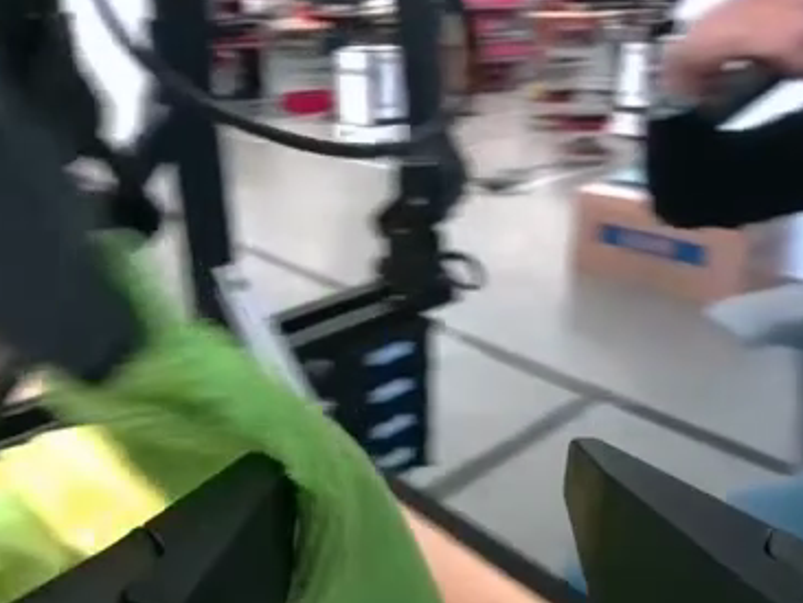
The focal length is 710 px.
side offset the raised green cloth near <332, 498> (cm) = left by 1.7
